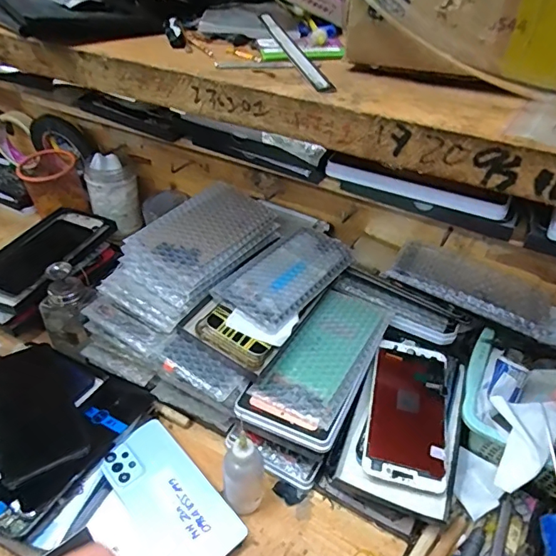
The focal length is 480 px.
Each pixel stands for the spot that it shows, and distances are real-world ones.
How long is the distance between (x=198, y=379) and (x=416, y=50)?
0.349m

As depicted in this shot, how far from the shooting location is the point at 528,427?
43.2 cm

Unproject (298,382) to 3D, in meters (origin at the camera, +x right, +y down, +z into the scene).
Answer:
(0.020, 0.103, 0.469)

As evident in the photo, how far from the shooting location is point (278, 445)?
0.483m

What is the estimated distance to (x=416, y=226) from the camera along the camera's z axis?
58.3 cm

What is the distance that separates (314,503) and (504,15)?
0.428m

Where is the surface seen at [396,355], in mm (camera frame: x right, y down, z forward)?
(129, 85, 521)

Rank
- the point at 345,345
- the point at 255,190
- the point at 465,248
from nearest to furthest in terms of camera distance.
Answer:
the point at 345,345, the point at 465,248, the point at 255,190

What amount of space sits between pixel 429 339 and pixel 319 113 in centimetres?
40.4

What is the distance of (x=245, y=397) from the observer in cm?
46.7

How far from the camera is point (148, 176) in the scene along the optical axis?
76.5 centimetres

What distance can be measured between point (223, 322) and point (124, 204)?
1.137 ft

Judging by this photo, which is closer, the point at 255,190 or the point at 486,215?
the point at 486,215

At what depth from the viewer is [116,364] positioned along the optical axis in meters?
0.539

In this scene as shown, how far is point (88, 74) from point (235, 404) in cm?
32.7

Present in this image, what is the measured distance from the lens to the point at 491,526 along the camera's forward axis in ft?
1.448

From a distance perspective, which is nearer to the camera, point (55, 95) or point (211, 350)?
point (211, 350)

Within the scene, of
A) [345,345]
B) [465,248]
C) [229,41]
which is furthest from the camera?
[465,248]

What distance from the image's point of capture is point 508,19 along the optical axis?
17.0 centimetres

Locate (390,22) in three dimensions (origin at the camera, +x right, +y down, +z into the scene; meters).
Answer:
(0.044, -0.100, 0.188)

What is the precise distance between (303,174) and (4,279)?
453mm

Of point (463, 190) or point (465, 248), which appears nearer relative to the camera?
point (463, 190)

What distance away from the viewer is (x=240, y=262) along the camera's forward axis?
541 millimetres
